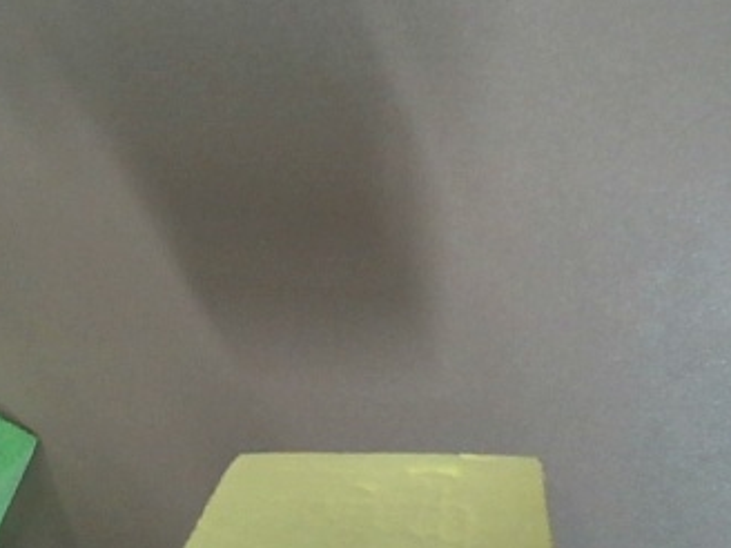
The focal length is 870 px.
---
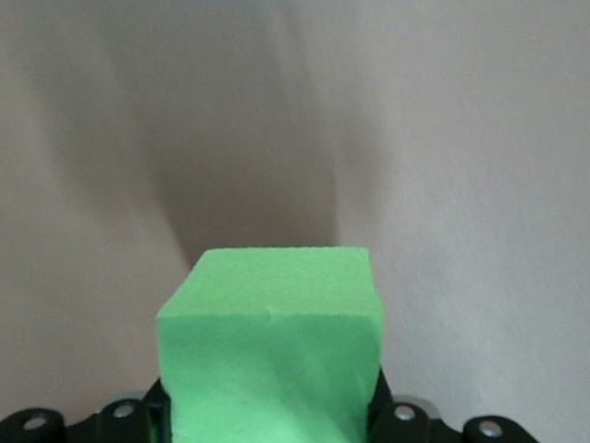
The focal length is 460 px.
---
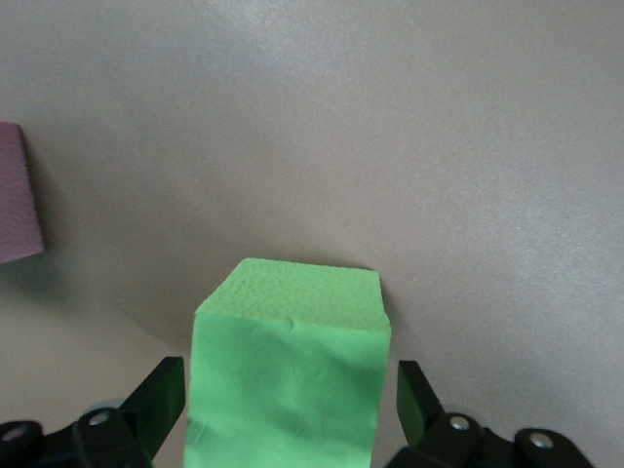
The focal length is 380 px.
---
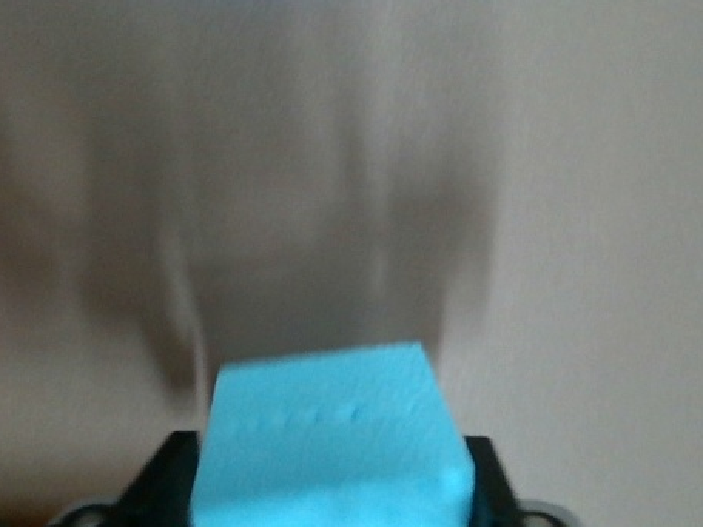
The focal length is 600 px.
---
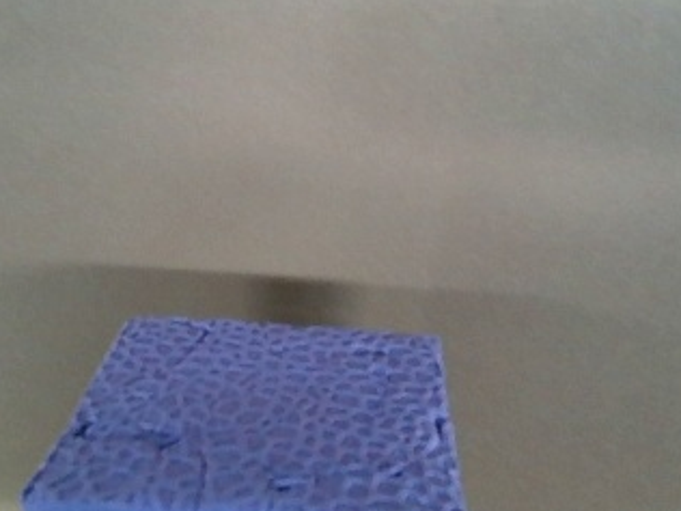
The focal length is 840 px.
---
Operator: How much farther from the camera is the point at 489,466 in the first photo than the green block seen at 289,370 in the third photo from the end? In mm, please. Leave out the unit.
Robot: 57
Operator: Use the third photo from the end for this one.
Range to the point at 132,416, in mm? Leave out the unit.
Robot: 115
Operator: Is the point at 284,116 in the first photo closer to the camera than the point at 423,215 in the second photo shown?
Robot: No.
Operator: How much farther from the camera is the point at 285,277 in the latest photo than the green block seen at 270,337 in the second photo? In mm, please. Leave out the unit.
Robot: 82
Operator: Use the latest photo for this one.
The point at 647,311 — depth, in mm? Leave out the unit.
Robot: 203
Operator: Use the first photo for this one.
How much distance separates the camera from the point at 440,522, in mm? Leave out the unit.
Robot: 147
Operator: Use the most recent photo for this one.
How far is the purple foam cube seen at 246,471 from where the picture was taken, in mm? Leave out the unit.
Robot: 120
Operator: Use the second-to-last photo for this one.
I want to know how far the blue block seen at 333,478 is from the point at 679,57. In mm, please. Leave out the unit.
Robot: 140
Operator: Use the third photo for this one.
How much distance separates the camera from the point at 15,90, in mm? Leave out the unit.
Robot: 162
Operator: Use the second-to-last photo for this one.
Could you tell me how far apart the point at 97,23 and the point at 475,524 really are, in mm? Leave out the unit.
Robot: 142
